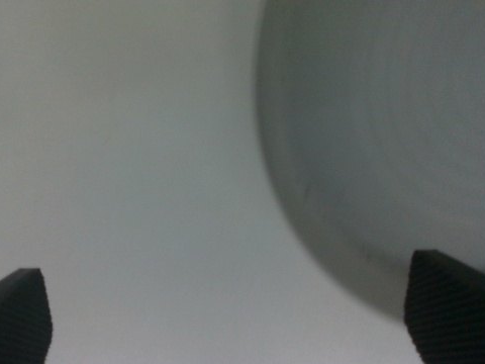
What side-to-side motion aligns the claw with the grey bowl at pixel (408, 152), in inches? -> 3 in to the right
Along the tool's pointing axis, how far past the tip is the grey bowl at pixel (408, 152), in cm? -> 6 cm
